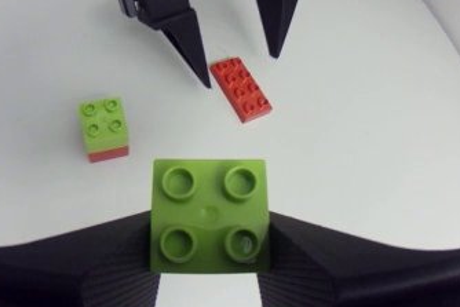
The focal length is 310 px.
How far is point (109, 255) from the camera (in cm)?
5.3
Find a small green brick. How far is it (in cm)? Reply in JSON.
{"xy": [102, 114], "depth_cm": 20.7}
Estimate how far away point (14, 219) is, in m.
0.19
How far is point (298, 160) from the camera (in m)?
0.28
